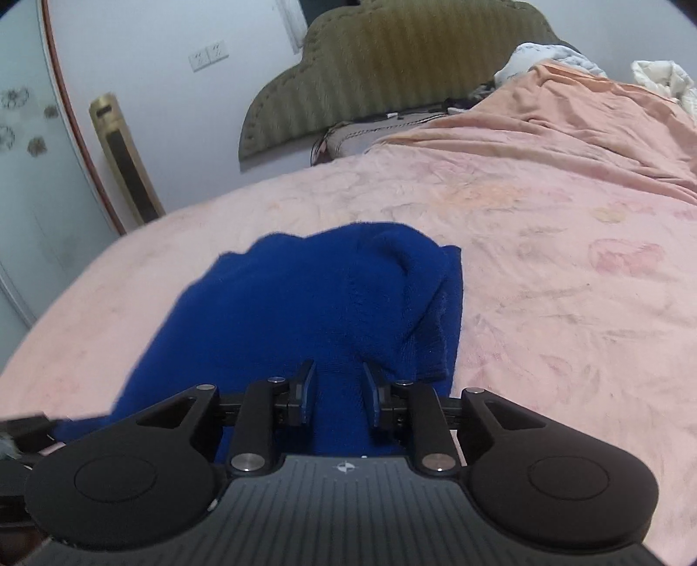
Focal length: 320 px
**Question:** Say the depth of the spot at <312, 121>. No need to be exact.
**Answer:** 125 cm or so.

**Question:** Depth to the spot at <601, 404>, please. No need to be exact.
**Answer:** I'd estimate 13 cm.

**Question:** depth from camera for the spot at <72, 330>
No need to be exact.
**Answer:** Looks like 32 cm.

